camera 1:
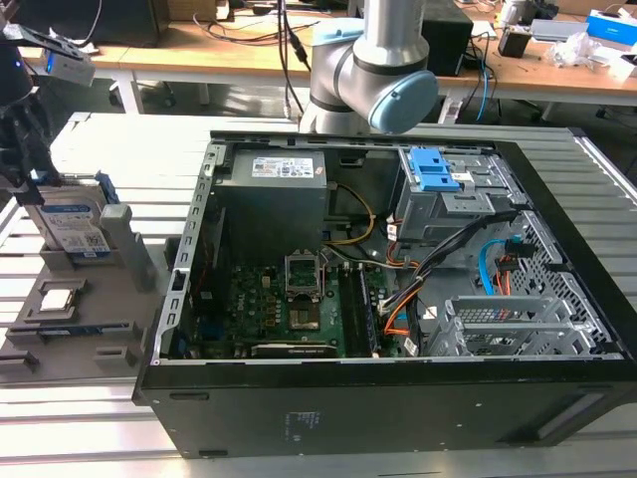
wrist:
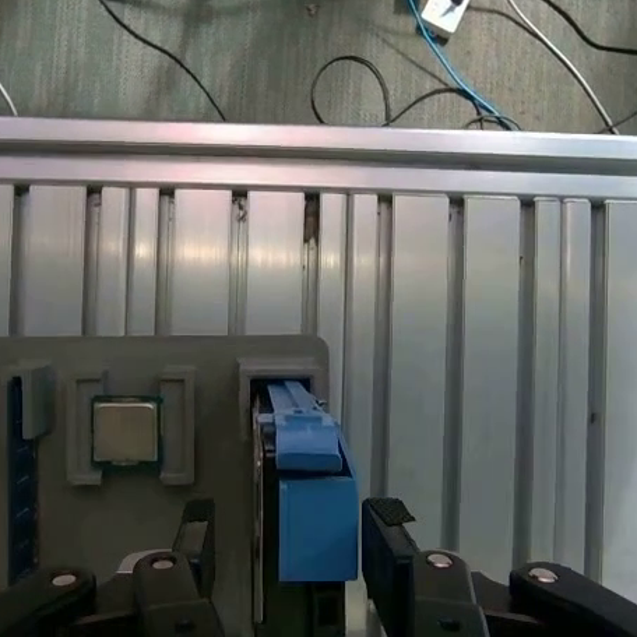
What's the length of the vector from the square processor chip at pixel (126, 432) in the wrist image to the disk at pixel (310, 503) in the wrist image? roughly 0.160 m
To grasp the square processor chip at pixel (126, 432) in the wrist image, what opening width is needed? roughly 0.033 m
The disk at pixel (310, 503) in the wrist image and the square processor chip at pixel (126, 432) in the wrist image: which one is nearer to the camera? the disk
